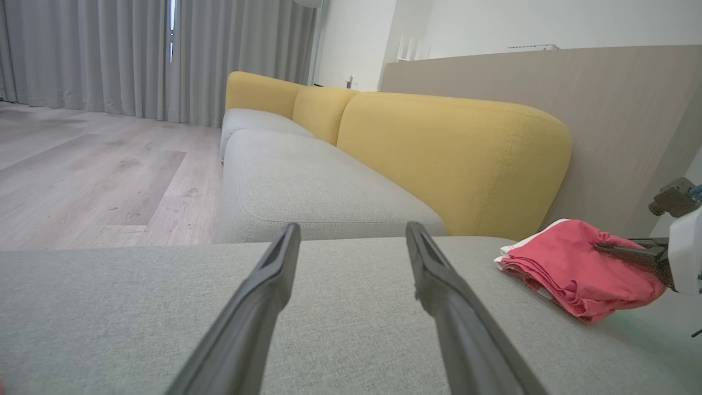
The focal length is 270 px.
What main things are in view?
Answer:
sofa, folded cloth, curtains, floor, robot grippers
camera to the beige panel at (620, 109) distance pls
(in m) Reply in plain English.
Answer:
The beige panel at (620, 109) sits about 0.69 m away.
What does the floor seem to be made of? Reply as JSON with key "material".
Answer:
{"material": "wood planks"}
Give me the difference in range between the spot at (470, 46) and the spot at (469, 91), the first being farther. (in m) Reply in plain English.
Answer:
My estimate is 0.32 m.
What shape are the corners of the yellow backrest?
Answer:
rounded
Would you say the white wall at (493, 22) or the spot at (279, 37) is farther from the camera? Reply in plain English.
Answer:
It's the spot at (279, 37).
